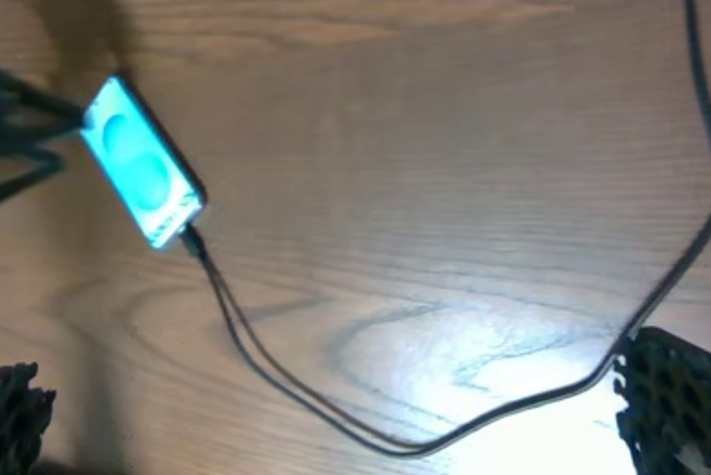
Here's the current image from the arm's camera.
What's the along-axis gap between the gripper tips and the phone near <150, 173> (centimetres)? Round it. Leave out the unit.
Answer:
38
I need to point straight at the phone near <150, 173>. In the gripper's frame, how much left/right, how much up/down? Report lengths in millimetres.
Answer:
left by 135; down by 129
